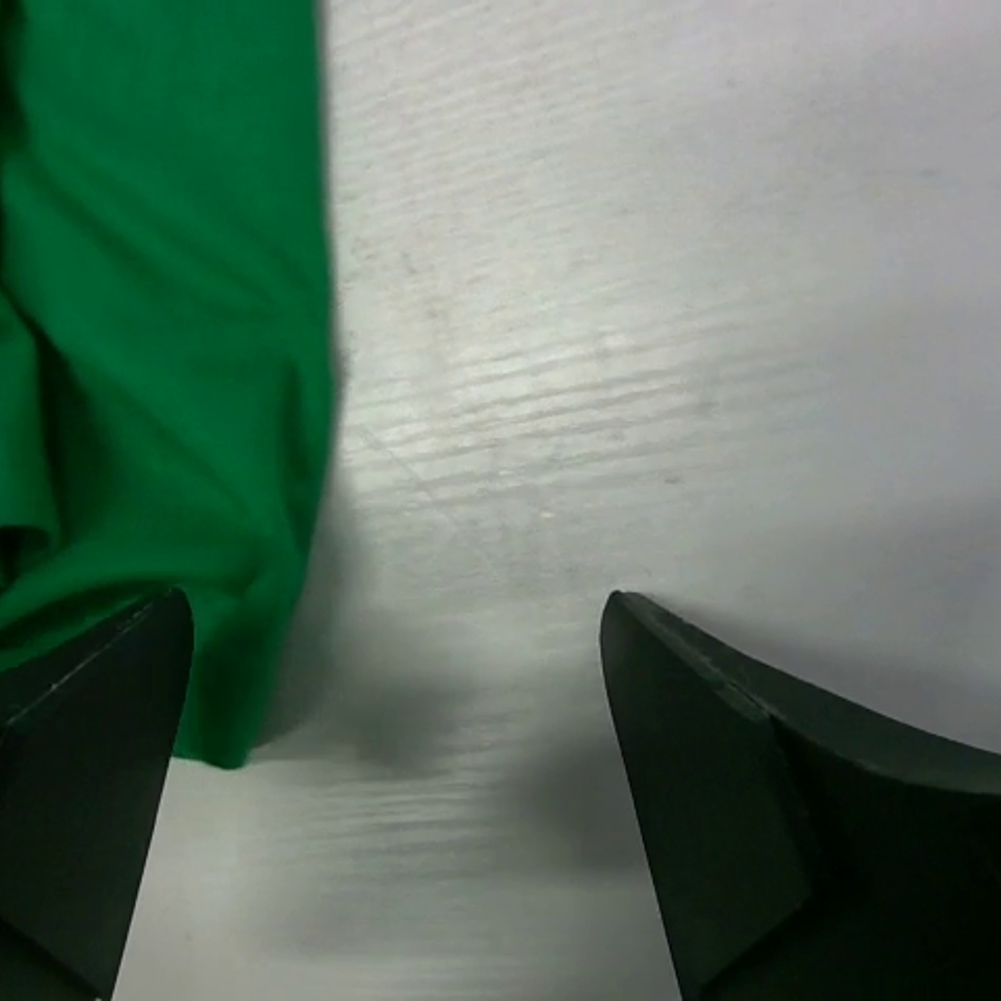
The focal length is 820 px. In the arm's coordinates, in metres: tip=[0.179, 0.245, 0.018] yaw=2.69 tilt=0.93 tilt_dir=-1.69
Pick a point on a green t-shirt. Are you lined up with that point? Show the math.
Green t-shirt: at (49, 209)
Going straight down, the gripper lands at: (417, 590)
Error right in the image ≈ -0.089 m
Error up in the image ≈ 0.086 m
Image right, in the arm's axes = (cos(yaw), sin(yaw)) = (cos(2.69), sin(2.69)) = (-0.900, 0.436)
Image up, in the arm's axes = (-sin(yaw), cos(yaw)) = (-0.436, -0.900)
Move = error right × image right + error up × image up = -0.089 × (-0.900, 0.436) + 0.086 × (-0.436, -0.900) = (0.043, -0.116) m
New position = tip + move = (0.179, 0.245) + (0.043, -0.116) = (0.222, 0.129) m
Distance to move = √(0.043² + (-0.116)²) = 0.124 m
Lined up (within 0.02 m)? 0.124 ≥ 0.02, so no
